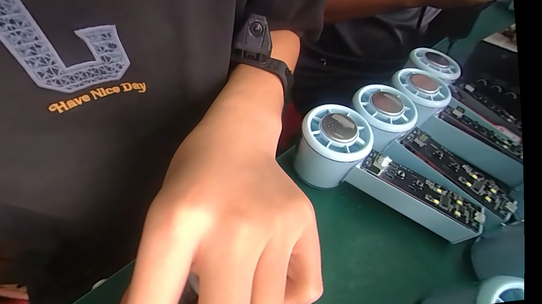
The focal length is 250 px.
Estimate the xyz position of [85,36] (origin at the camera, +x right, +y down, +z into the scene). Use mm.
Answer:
(-116, -72, 153)

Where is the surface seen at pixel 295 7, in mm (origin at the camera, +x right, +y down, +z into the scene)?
(26, -158, 269)

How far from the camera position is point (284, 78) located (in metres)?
0.240

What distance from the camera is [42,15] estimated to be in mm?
136

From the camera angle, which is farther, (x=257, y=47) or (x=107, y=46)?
(x=257, y=47)

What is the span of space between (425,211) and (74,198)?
276mm

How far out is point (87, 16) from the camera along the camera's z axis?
5.80 inches

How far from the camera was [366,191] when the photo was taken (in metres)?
0.217

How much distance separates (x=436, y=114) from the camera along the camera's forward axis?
257mm

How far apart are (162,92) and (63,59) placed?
0.208 feet

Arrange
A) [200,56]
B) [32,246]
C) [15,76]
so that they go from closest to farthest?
1. [15,76]
2. [200,56]
3. [32,246]

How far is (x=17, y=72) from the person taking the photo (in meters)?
0.147

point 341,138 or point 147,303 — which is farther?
point 341,138

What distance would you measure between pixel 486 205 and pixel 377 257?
93 mm

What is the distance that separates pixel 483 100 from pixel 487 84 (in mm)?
37

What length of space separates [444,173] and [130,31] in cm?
26.1

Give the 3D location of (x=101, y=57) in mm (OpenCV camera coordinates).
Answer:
(-114, -64, 166)

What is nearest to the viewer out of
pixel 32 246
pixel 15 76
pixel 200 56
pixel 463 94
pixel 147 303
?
pixel 147 303

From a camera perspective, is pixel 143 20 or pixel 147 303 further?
pixel 143 20

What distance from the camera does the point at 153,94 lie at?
20.0 cm

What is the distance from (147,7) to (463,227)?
27.2 centimetres

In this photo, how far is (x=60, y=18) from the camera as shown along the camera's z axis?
14.1cm

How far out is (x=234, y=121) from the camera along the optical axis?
0.540 feet
